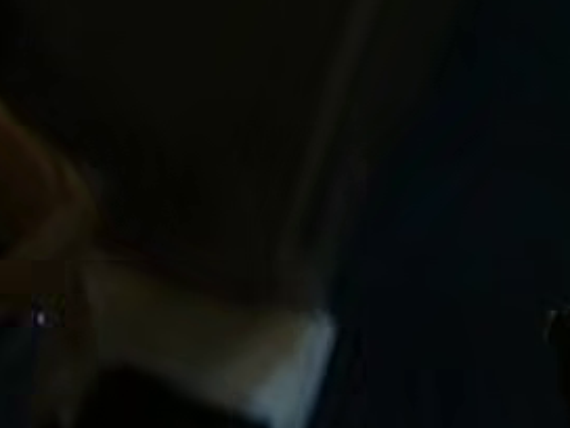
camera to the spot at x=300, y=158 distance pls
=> 608 millimetres
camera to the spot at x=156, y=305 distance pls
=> 848 millimetres
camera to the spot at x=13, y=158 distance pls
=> 301 millimetres
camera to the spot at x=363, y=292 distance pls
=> 885 millimetres
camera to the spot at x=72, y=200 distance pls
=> 299 millimetres
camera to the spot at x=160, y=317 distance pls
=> 842 millimetres
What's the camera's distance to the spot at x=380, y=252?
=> 914 millimetres
